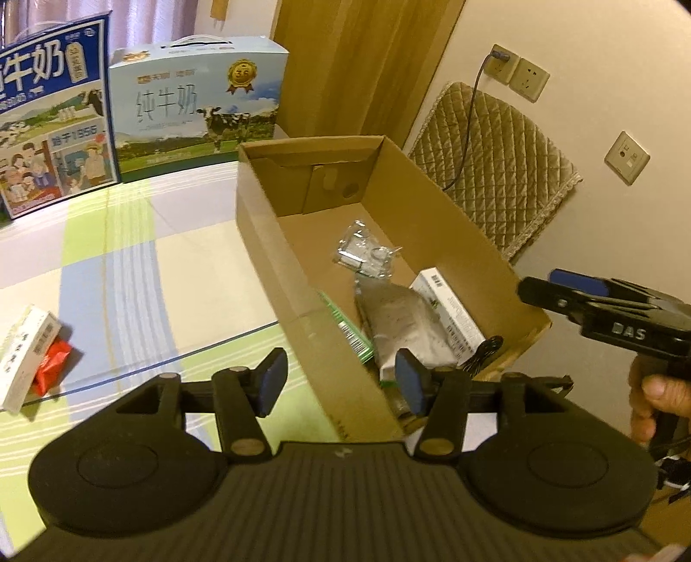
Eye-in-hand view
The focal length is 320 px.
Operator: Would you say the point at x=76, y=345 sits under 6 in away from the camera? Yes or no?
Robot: no
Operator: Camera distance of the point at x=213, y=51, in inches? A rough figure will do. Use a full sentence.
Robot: The point at x=213, y=51 has a depth from the camera of 14 in.
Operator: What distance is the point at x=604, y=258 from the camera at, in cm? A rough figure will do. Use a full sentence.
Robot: Seen from the camera, the point at x=604, y=258 lies at a depth of 56 cm.
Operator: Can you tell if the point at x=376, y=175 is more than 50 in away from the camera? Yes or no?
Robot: no
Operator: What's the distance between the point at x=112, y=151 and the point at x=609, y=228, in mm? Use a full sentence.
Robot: The distance separating the point at x=112, y=151 and the point at x=609, y=228 is roughly 956 mm.
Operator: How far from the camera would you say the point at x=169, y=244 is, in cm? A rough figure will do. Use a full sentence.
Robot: The z-distance from the camera to the point at x=169, y=244 is 38 cm.
